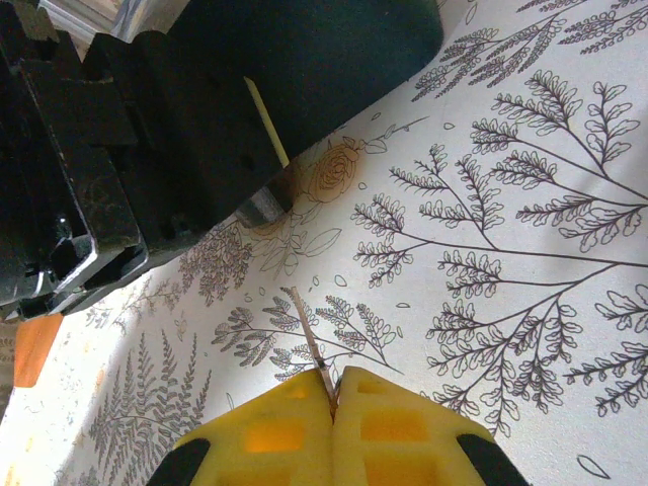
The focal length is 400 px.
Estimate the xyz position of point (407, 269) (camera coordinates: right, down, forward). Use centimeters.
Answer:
(2.5, 0.9, 12.5)

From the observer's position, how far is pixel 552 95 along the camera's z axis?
107mm

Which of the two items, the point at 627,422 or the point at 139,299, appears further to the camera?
the point at 139,299

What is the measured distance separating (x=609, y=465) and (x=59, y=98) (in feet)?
0.454

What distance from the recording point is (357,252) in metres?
0.142

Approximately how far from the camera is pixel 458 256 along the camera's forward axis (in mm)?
113

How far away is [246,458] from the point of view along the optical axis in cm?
6.0

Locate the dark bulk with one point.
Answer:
(203, 122)

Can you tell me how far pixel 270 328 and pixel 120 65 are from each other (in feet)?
0.352

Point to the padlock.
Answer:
(265, 207)

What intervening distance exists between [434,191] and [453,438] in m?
0.080

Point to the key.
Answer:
(309, 339)

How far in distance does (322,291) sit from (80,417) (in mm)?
265

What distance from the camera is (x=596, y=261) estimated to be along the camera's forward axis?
3.47 inches

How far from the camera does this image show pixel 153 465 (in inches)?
7.86

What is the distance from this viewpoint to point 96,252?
0.083m

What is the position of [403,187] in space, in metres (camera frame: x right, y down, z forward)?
(0.026, -0.019, 0.136)

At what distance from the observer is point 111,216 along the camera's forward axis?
0.286ft

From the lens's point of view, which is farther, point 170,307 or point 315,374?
point 170,307

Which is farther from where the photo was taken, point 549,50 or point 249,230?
point 249,230
